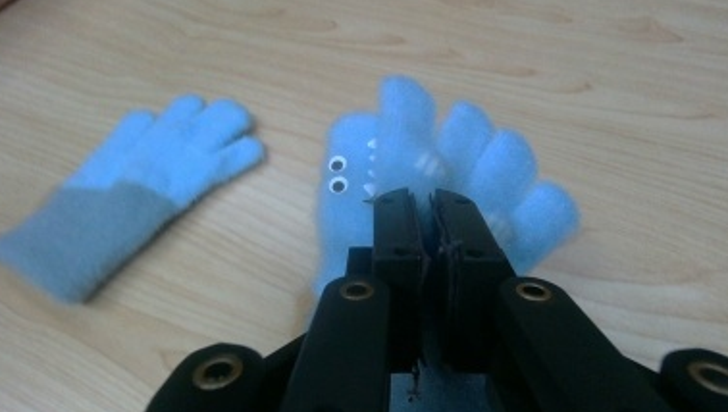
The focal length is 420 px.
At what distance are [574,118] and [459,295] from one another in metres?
0.19

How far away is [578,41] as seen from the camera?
258 millimetres

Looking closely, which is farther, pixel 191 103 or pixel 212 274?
pixel 191 103

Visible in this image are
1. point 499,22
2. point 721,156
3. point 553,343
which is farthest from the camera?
point 499,22

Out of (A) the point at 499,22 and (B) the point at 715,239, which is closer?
(B) the point at 715,239

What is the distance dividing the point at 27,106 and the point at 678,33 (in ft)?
1.34

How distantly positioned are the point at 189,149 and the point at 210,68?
77 mm

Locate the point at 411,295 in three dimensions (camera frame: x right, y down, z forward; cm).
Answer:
(0.9, 1.7, 8.0)

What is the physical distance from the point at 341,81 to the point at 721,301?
21.8cm

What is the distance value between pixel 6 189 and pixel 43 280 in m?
0.09

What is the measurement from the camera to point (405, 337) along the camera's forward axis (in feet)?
0.27

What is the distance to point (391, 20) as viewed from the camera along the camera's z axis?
0.923 ft

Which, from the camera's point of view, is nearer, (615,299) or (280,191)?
(615,299)

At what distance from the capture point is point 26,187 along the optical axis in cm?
23.0

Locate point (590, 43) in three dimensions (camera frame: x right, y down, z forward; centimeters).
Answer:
(14.2, -10.2, 25.6)

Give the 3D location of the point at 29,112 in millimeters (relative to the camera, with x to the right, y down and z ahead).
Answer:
(-204, -57, 261)

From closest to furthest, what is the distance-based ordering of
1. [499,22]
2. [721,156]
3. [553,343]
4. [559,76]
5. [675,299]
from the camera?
[553,343] → [675,299] → [721,156] → [559,76] → [499,22]

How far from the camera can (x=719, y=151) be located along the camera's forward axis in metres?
0.21

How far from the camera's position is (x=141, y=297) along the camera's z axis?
192 mm

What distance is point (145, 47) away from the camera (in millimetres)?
286

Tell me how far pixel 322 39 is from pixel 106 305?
0.648ft

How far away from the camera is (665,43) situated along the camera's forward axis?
0.825 ft

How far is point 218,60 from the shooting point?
0.27 m
